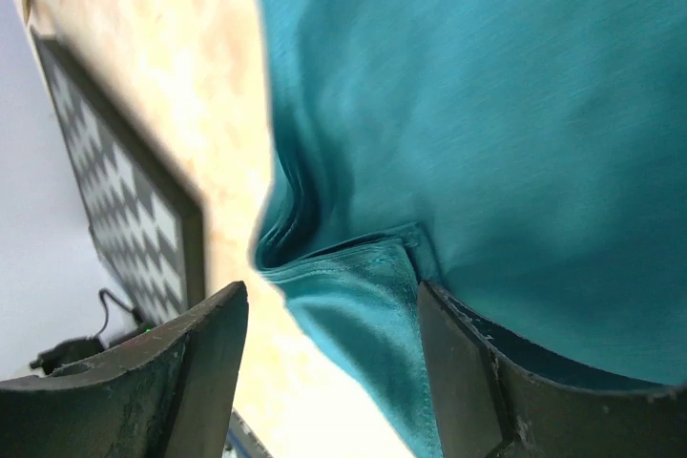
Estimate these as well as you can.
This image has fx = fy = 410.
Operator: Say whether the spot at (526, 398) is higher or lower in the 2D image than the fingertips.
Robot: lower
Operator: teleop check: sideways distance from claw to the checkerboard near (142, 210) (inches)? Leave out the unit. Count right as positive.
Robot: -7
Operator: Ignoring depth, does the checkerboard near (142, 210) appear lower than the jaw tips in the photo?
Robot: no
